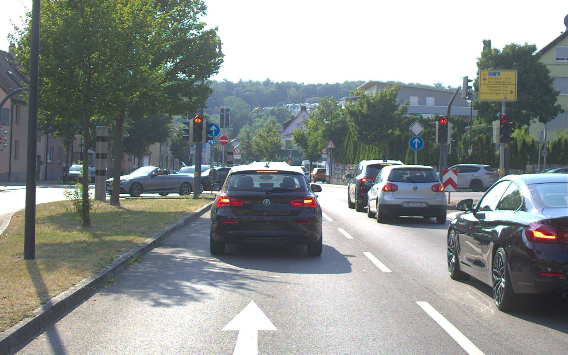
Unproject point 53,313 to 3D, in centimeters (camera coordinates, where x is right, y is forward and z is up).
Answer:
(-204, 905, -124)

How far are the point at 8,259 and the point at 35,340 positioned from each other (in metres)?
5.20

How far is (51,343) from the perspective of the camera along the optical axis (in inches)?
327

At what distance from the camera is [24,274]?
11.6 m

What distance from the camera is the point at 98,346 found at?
812 centimetres

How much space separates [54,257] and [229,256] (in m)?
3.26

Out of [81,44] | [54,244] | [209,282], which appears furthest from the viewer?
[81,44]

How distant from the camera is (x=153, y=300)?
10.9 meters

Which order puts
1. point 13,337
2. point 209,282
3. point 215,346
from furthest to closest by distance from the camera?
point 209,282 > point 215,346 > point 13,337

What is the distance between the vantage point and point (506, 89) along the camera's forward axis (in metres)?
41.0

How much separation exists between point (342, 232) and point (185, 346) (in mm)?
13256

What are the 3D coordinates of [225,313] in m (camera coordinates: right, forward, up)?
(-0.56, 10.02, -1.37)

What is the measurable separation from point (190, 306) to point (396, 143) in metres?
66.2

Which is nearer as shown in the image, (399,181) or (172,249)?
(172,249)

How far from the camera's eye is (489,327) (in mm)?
9217

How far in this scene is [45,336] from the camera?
28.0ft

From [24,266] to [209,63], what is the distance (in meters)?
18.4

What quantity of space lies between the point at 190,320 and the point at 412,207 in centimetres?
1596

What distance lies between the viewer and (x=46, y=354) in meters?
7.87

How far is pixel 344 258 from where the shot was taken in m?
15.9

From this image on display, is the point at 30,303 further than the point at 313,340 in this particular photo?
Yes

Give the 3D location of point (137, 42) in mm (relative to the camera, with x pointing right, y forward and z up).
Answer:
(-2754, 19300, 2490)

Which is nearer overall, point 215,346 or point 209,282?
point 215,346
